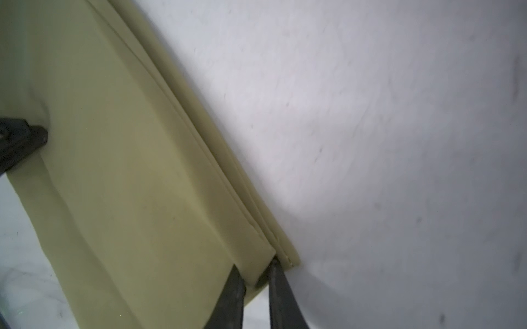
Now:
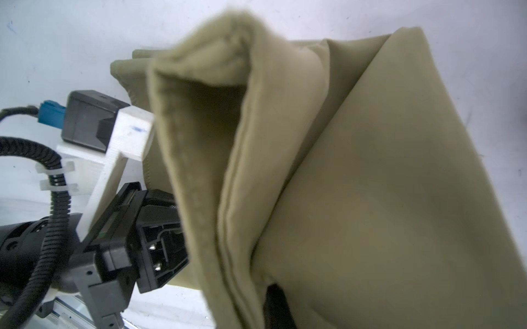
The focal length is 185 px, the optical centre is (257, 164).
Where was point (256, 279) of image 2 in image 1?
moved
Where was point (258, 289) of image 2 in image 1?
moved
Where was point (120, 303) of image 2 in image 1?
moved
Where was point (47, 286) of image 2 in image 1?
moved
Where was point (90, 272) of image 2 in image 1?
out of view
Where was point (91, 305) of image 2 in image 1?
moved
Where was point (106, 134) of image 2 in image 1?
moved
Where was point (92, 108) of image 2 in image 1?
moved
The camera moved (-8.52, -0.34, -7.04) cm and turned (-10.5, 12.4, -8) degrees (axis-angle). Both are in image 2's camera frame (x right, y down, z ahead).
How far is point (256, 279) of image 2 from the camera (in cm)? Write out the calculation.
Match in image 1: it moved, so can't triangulate
Depth by eye ≈ 8.3 cm
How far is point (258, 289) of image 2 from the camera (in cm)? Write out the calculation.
Match in image 1: it moved, so can't triangulate
Depth by eye ≈ 7.9 cm
